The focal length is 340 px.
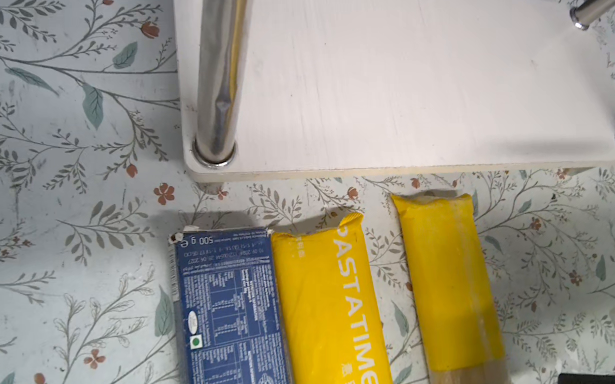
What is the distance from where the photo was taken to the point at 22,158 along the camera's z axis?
0.841 feet

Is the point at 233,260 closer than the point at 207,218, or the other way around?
the point at 233,260

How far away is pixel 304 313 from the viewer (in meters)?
0.264

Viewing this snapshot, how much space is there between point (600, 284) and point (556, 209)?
9.7 centimetres

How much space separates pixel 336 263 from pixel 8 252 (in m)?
0.242

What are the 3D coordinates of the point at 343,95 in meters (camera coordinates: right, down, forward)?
(0.030, -0.075, 0.288)

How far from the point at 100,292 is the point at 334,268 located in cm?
17.9

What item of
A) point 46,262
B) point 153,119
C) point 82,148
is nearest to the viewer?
point 46,262

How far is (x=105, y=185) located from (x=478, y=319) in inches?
13.43

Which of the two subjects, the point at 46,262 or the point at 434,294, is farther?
the point at 434,294

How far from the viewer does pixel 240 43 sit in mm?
138

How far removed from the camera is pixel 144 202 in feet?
0.897

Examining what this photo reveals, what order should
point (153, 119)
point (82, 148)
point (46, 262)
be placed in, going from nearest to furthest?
point (46, 262), point (82, 148), point (153, 119)

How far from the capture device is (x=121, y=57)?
306 mm

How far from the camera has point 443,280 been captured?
31.0 cm

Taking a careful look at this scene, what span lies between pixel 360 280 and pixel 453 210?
0.124m

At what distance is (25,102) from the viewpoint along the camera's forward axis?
0.883ft

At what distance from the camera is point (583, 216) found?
1.419ft

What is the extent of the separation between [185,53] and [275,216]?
14.1cm

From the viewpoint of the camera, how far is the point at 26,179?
252 mm

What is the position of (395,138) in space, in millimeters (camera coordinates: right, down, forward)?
(75, -42, 292)

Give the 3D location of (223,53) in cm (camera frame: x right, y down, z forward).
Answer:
(-3.4, -5.2, 14.1)
